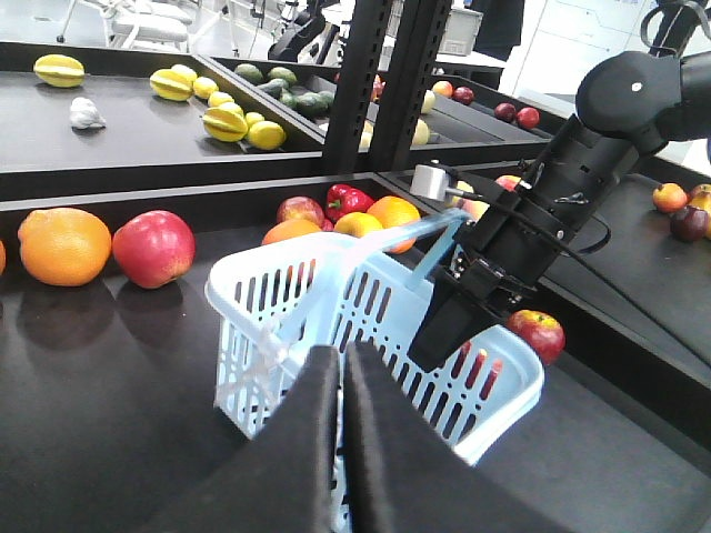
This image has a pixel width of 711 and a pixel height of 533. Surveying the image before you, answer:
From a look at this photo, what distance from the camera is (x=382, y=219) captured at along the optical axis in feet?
2.90

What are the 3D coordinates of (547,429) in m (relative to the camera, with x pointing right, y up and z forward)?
(0.239, -0.214, 0.629)

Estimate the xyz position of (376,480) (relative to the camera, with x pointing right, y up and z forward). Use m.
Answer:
(0.005, -0.030, 0.069)

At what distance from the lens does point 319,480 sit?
0.07 meters

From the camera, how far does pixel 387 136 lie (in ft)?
3.55

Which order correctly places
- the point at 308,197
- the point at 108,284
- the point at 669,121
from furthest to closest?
1. the point at 308,197
2. the point at 108,284
3. the point at 669,121

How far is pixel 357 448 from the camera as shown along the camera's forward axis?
87 mm

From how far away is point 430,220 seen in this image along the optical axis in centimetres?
44.4

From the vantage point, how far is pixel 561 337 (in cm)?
68.2

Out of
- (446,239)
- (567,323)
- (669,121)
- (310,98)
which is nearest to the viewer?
(669,121)

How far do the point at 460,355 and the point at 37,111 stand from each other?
1009 millimetres

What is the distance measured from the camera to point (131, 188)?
0.85 m

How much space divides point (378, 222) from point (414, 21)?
39.6 centimetres

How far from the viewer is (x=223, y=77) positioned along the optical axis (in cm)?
141.8

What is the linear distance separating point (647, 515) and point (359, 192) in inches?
24.13

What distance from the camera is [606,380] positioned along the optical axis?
2.413ft

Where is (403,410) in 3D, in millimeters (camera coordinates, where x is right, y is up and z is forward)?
(10, -27, 87)

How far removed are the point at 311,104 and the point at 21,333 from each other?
108.1 cm

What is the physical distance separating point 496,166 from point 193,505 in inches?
50.12

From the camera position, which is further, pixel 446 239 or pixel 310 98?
pixel 310 98

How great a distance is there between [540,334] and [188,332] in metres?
0.42

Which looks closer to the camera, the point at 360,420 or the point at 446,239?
the point at 360,420

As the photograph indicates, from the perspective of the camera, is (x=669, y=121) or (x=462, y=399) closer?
(x=669, y=121)
